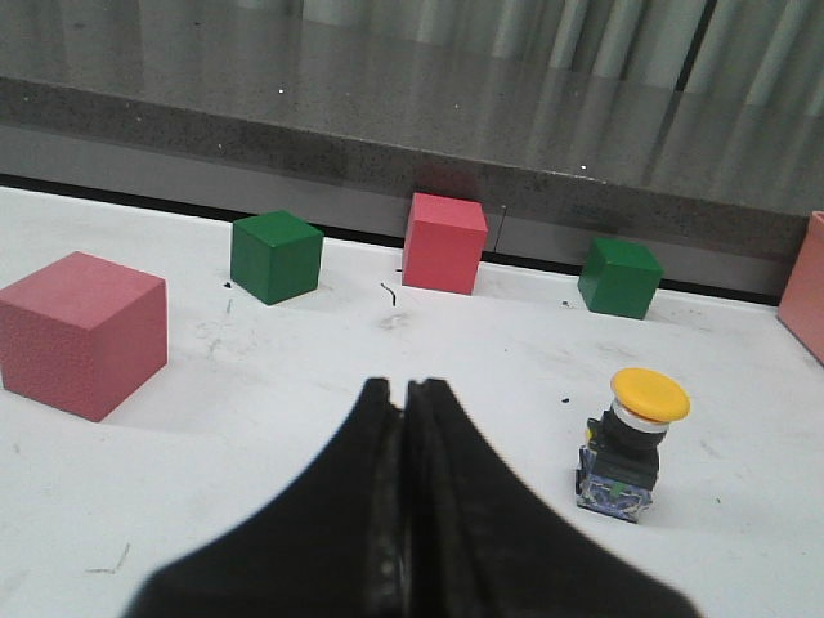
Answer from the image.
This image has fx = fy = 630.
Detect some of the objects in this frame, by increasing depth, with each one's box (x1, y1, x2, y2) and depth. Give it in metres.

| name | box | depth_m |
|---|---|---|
| red block | [0, 252, 167, 421] | 0.306 |
| green block | [230, 211, 323, 305] | 0.442 |
| red block | [403, 193, 488, 295] | 0.499 |
| green block | [578, 238, 663, 319] | 0.520 |

